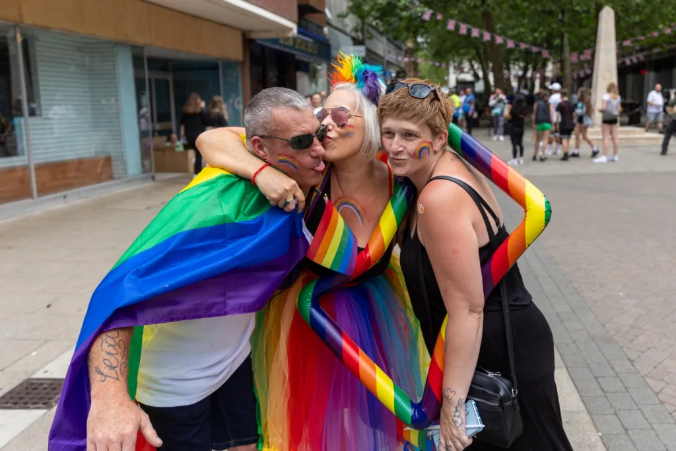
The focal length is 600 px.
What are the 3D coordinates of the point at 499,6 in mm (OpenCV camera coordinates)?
(6802, -9209, 25125)

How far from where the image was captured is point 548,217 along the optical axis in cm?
186

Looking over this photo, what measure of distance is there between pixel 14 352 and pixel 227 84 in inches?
505

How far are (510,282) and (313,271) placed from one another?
70 cm

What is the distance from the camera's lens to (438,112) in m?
1.96

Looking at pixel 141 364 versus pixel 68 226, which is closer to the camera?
pixel 141 364

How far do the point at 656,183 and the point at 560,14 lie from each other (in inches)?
706

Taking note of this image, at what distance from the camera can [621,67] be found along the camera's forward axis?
1661 inches

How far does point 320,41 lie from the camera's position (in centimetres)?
2284

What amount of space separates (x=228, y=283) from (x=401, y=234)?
2.69ft

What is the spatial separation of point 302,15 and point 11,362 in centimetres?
1756

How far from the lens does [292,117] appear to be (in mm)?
1879

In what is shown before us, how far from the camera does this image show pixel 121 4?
34.3ft

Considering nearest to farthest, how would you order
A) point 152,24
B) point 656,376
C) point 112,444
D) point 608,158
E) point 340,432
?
point 112,444
point 340,432
point 656,376
point 152,24
point 608,158

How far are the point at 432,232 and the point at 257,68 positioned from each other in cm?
1831

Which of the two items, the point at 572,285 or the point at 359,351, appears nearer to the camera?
the point at 359,351

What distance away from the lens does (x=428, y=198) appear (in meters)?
1.85

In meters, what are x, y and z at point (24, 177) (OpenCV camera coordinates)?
(-4.64, -0.71, 8.82)

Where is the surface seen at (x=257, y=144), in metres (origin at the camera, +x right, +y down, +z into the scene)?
(-0.26, -0.26, 1.94)

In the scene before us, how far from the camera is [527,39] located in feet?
97.9

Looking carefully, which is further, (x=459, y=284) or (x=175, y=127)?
(x=175, y=127)

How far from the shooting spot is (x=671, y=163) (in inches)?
535

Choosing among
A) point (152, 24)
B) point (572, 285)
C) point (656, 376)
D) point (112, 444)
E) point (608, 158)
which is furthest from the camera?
point (608, 158)
